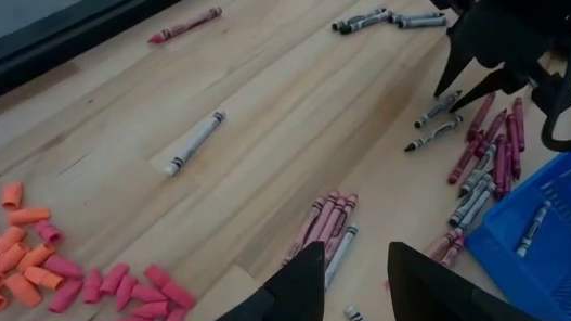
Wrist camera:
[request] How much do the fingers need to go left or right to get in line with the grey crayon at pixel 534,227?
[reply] Roughly 20.2 cm to the right for the grey crayon at pixel 534,227.
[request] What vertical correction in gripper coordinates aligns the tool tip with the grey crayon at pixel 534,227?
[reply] In the gripper's own frame, the vertical correction needed to align with the grey crayon at pixel 534,227 is 9.4 cm down.
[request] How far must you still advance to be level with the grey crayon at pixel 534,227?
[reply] Something like 23.0 cm.
